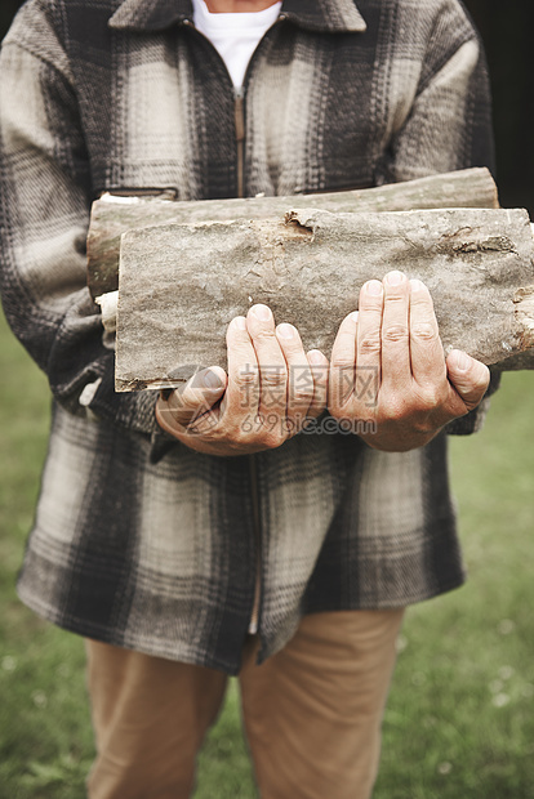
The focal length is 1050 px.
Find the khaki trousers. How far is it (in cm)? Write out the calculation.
Pixel: (277, 712)
Edges: (97, 735), (386, 691)
Size in the image = sqrt((386 - 97)**2 + (735 - 691)**2) = 292 px
True size ~ 31.9 cm
Depth = focal length * true size / size in the image = 1050 * 31.9 / 292 = 114.7 cm
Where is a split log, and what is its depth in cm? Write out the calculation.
Pixel: (266, 208)
Edges: (88, 235), (494, 184)
Size in the image = sqrt((494 - 88)**2 + (235 - 184)**2) = 409 px
True size ~ 36.5 cm
Depth = focal length * true size / size in the image = 1050 * 36.5 / 409 = 93.7 cm
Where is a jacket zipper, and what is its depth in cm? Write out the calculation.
Pixel: (256, 489)
Edges: (188, 19), (256, 633)
Size in the image = sqrt((256 - 188)**2 + (633 - 19)**2) = 618 px
True size ~ 59.0 cm
Depth = focal length * true size / size in the image = 1050 * 59.0 / 618 = 100.2 cm
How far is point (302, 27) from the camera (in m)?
1.005
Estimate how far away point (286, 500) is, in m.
1.043
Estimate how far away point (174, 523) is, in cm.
106.9
